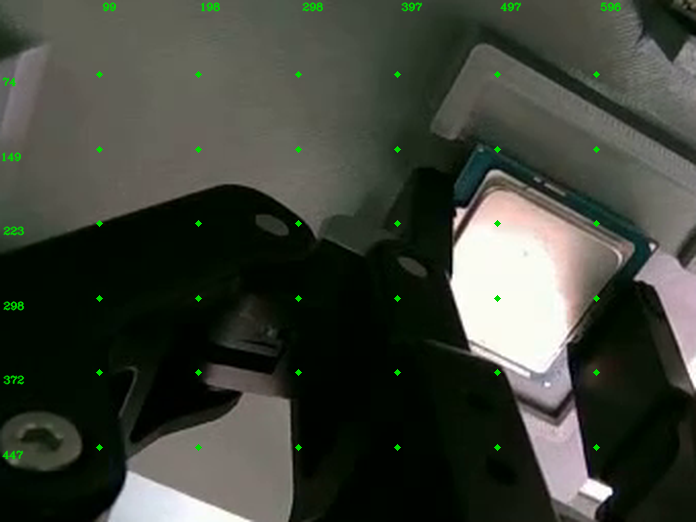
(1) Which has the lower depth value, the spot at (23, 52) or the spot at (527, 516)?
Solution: The spot at (527, 516).
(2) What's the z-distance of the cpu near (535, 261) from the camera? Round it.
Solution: 15cm.
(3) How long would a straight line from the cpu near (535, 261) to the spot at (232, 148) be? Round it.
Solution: 6cm.
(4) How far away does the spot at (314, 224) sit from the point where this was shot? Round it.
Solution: 17cm.
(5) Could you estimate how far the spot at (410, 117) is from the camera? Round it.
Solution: 15cm.
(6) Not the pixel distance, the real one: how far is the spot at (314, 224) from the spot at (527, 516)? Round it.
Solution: 10cm.
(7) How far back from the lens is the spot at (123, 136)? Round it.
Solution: 16cm.
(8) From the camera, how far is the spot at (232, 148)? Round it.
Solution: 16cm.
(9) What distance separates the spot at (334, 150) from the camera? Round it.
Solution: 16cm.
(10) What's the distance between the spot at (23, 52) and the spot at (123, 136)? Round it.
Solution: 2cm.
